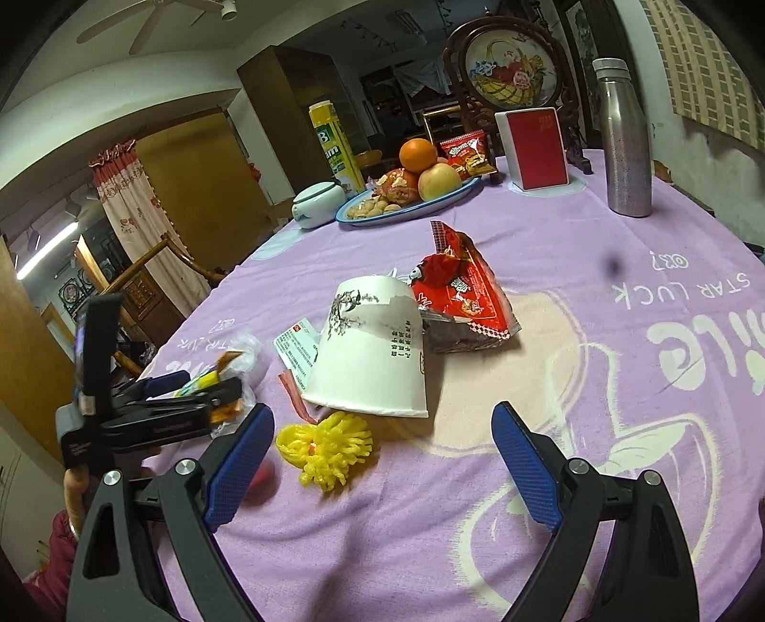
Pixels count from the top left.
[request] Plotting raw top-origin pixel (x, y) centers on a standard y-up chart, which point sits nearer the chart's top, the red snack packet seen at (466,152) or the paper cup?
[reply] The paper cup
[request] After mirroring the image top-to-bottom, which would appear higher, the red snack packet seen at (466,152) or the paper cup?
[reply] The paper cup
